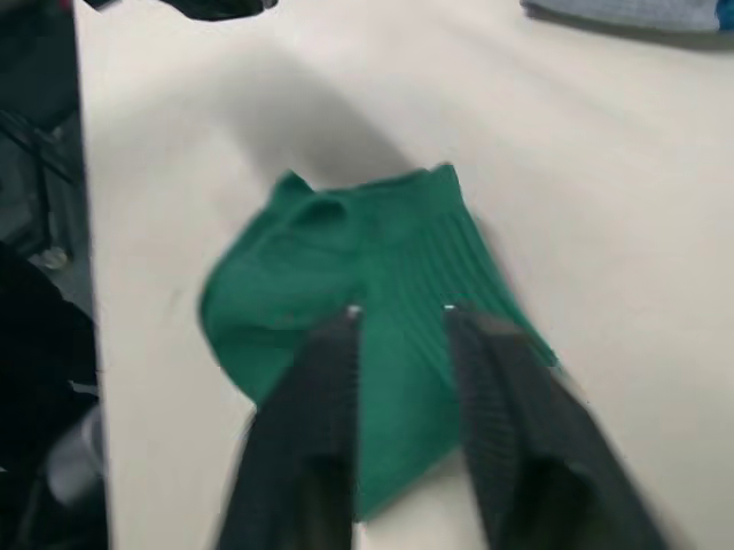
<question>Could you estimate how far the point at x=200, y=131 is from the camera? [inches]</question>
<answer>11.0 in</answer>
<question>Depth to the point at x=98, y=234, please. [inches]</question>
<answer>10.2 in</answer>
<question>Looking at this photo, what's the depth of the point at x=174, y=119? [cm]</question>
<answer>29.5 cm</answer>
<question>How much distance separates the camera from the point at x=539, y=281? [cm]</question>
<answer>16.3 cm</answer>
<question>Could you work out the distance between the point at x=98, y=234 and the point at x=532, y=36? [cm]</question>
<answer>26.4 cm</answer>
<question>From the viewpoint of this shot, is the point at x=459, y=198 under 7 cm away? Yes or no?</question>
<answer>No</answer>
